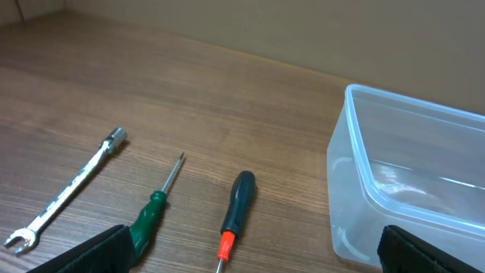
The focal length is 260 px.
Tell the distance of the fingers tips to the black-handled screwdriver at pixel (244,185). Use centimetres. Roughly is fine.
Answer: 17 centimetres
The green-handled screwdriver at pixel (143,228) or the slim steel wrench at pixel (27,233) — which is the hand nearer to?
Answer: the green-handled screwdriver
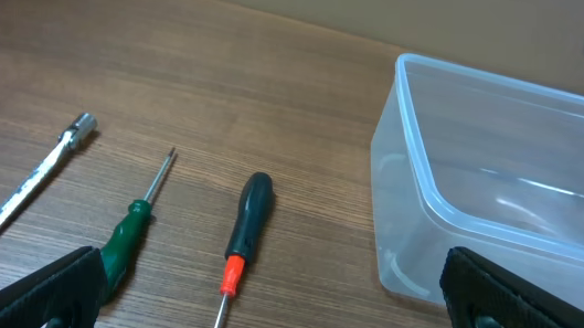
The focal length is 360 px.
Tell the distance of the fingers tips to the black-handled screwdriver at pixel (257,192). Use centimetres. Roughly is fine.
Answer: 17 centimetres
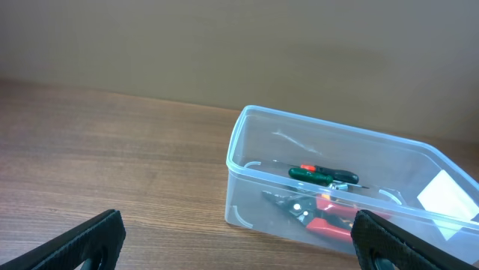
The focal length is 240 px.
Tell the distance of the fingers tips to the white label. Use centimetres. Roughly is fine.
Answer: 39 centimetres
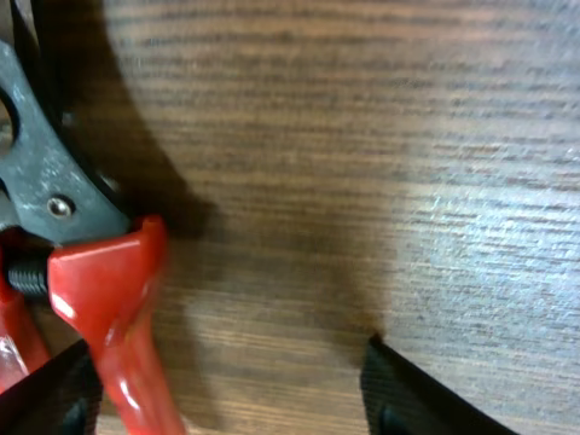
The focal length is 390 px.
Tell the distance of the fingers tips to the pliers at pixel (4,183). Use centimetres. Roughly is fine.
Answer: 6 centimetres
